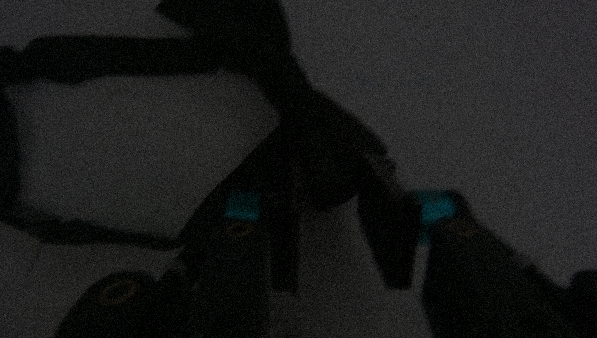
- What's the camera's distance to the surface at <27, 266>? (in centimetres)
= 10.0
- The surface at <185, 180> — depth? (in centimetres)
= 11.3
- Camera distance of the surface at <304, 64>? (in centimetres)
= 13.1
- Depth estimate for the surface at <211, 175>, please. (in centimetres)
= 11.5
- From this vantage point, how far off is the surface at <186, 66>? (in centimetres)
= 11.8
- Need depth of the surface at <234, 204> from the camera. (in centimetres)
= 7.5
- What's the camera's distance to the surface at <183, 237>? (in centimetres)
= 9.4
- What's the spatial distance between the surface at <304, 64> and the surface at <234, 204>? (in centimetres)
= 8.0
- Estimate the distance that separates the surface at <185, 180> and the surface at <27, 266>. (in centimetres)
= 5.6
